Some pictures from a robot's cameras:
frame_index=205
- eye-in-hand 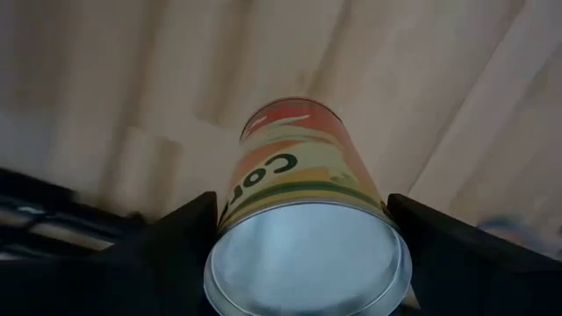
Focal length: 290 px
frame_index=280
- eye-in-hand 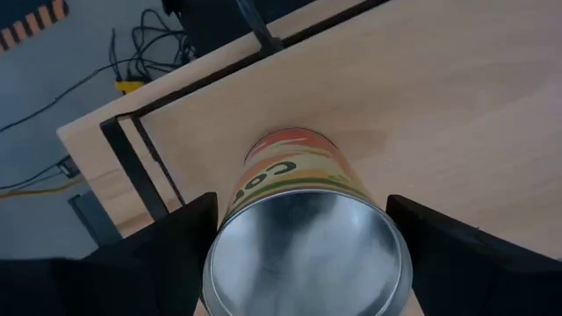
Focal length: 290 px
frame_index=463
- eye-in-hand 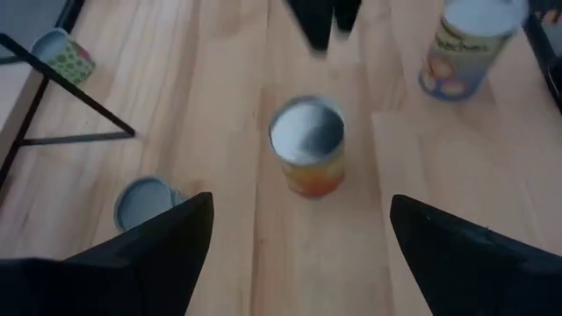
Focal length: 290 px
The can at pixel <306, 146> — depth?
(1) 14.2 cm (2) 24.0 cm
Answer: 2
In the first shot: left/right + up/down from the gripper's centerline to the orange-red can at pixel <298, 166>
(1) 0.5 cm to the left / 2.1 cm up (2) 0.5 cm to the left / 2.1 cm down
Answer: 1
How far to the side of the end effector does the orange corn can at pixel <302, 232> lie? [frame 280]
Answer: 0.4 cm to the left
